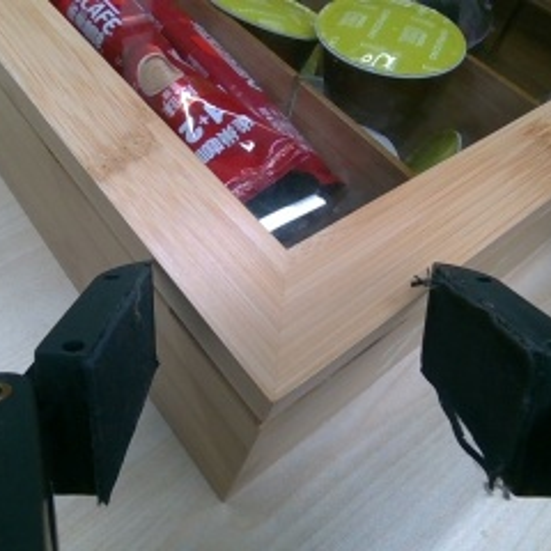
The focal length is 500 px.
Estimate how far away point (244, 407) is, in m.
0.098
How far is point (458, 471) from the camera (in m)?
0.172
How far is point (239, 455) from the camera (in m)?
0.117
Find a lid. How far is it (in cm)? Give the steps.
Location: (391, 37)
Edges: (320, 39), (462, 39)
Size in pixels = 462 - 320 = 142 px
Real size ~ 5.1 cm
Distance = focal length * real size / size in pixels = 500 * 5.1 / 142 = 18.0 cm
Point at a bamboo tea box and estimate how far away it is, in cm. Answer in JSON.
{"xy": [285, 299], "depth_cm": 9.8}
